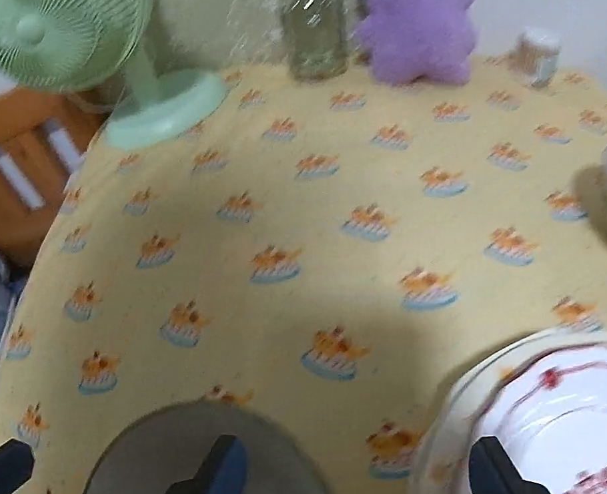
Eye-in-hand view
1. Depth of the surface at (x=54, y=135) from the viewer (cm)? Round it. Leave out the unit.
65
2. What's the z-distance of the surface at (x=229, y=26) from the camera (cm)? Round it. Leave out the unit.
53
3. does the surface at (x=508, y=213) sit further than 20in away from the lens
no
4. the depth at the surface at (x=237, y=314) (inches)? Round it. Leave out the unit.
12
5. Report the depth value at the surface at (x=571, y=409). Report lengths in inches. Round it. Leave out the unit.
7
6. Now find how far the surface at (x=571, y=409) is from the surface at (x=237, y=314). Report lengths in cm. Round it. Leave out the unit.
23
